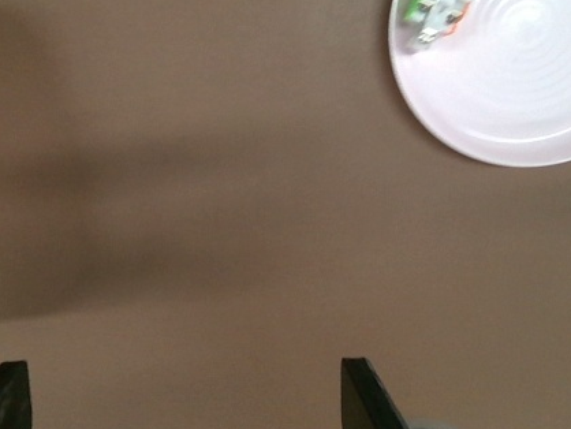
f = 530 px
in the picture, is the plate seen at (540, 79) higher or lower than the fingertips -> The plate seen at (540, 79) is higher in the picture.
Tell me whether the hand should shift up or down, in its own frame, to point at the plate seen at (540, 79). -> The gripper should go up.
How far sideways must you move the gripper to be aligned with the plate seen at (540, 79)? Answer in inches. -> Maybe 9.1 inches to the right.
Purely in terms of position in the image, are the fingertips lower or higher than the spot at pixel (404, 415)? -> In the image, the fingertips appear higher than the spot at pixel (404, 415).
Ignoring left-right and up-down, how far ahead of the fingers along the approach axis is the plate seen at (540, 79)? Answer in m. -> Still 0.204 meters.
